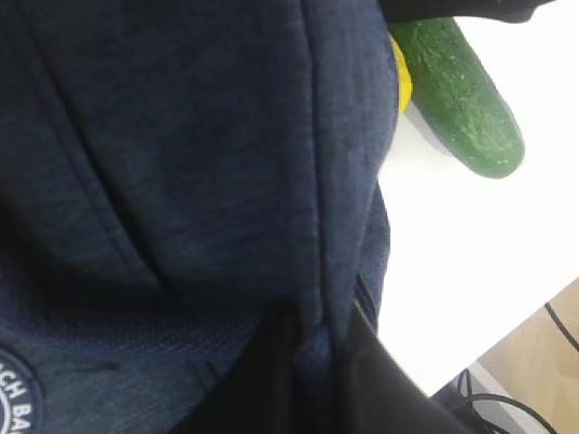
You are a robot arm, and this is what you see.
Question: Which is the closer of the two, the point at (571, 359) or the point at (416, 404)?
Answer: point at (416, 404)

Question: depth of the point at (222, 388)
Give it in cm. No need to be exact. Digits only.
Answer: 8

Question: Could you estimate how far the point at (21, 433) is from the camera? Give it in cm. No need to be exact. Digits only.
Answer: 15

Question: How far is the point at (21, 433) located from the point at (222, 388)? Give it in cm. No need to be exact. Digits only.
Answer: 9

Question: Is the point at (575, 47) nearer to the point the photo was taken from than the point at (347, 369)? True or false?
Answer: False

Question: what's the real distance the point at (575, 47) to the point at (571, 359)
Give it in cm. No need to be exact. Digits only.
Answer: 121

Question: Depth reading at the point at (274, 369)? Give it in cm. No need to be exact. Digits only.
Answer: 9

